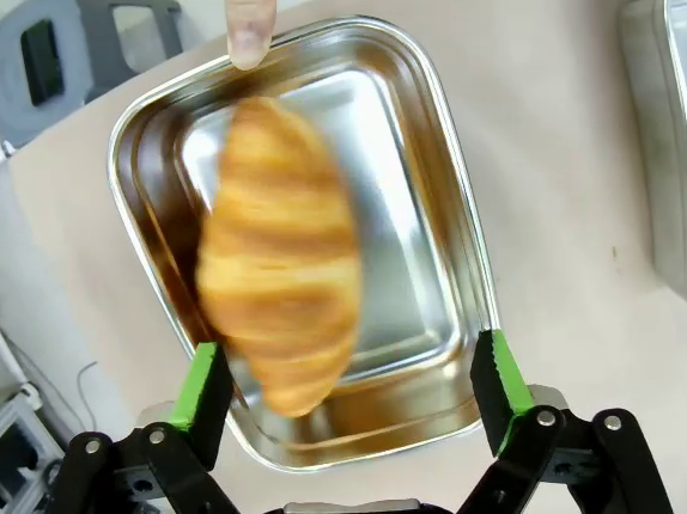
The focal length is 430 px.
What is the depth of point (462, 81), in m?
0.188
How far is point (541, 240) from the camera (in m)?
0.209
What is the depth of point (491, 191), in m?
0.203
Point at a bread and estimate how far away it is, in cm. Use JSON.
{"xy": [279, 264], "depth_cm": 15.6}
